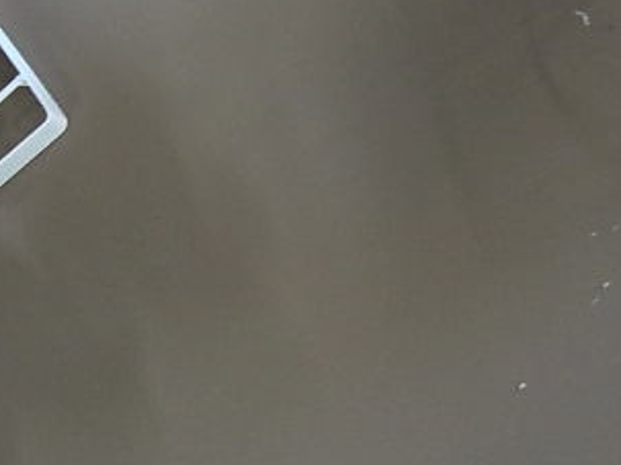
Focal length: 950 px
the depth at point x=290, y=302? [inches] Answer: Roughly 15.2 in
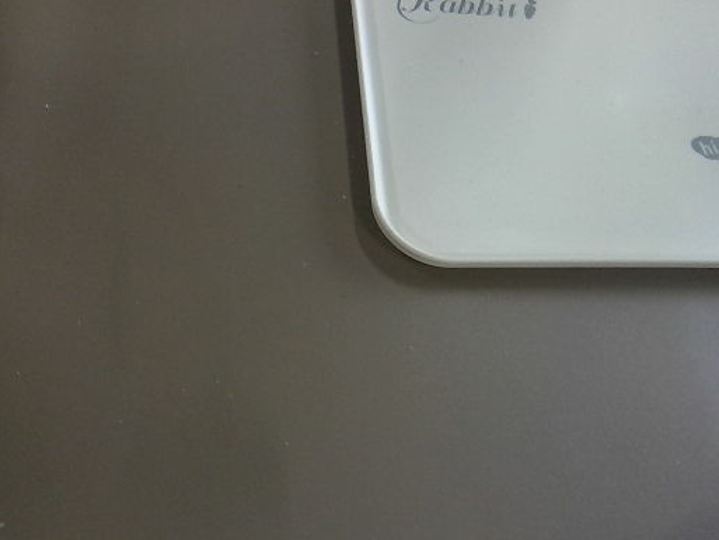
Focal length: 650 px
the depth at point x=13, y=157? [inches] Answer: Roughly 11.7 in
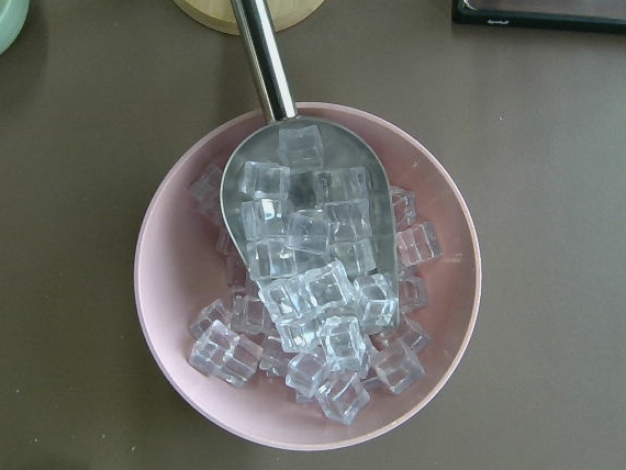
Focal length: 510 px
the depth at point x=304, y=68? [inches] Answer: Roughly 15.5 in
